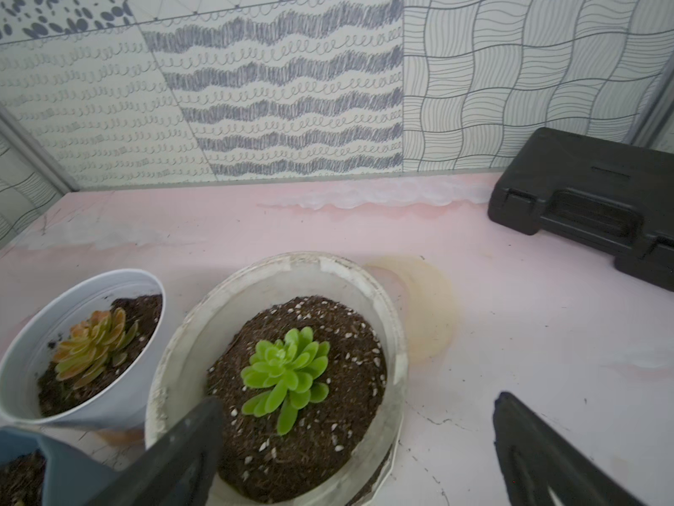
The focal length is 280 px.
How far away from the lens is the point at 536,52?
1.294ft

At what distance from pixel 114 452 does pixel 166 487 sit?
0.33 metres

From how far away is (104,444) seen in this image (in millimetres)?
315

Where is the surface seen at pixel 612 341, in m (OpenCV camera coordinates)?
(0.297, 0.088, 0.286)

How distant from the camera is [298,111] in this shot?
0.51 metres

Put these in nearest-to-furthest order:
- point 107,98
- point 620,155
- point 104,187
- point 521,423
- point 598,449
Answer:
point 521,423, point 598,449, point 620,155, point 107,98, point 104,187

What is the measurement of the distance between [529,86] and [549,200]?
201 mm

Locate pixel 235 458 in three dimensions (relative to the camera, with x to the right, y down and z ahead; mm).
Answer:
(-64, 122, 187)

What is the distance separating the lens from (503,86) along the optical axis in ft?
1.41

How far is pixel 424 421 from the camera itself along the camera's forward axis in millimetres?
274

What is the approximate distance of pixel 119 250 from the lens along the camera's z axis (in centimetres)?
52.9

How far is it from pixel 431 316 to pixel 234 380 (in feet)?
0.75

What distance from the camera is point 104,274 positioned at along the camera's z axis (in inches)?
11.81

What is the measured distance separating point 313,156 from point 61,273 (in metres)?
0.48

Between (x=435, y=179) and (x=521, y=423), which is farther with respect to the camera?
(x=435, y=179)

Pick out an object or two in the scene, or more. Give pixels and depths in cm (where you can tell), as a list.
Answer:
- brownish ring stain (430, 306)
- wide white pot (386, 334): 19.5 cm

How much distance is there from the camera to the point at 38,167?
68.0 centimetres

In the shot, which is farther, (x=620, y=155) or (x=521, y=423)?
(x=620, y=155)
